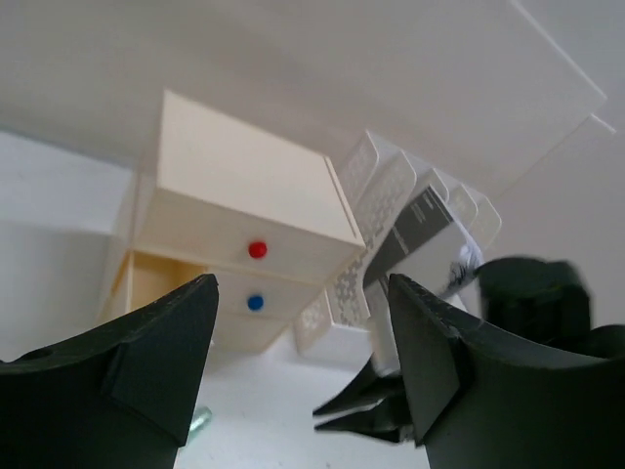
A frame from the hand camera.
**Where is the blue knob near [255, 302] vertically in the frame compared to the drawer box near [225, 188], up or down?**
Down.

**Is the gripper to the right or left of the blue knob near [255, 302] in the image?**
Right.

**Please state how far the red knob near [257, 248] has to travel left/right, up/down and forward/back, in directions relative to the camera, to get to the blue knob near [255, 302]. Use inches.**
0.5 inches to the left, 2.5 inches down and 2.5 inches forward.

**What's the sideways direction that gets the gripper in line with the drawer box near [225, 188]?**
Left.

